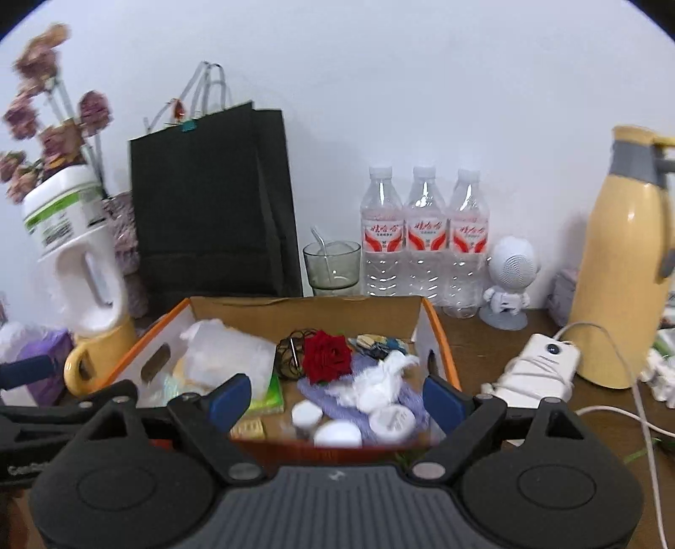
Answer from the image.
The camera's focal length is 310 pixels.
### Could you estimate how far point (476,213) is from the camera? Use millimetres.
394 millimetres

### Looking at this photo, what's the depth of the black paper bag at (210,207)? Use millimetres.
394 millimetres

### How far are the cardboard box at (304,310) and the black paper bag at (210,207) from each other? Use millimetres.
194 millimetres

### What is the Euclidean distance between the brown desk at (481,350) and the white tissue at (379,382)? Use millimetres.
182 millimetres

### Between the cardboard box at (304,310) and point (381,281), which is at greater depth?
point (381,281)

### Tell me how far into the scene the brown desk at (481,350) sits, measured from the camera. Use millimetres.
384 millimetres

### What is the distance between the camera and the white tissue at (379,382)? Use millimetres.
286 millimetres

### Depth ordering question: point (212,429) in front of point (451,351) relative to the camera? True or false?
true

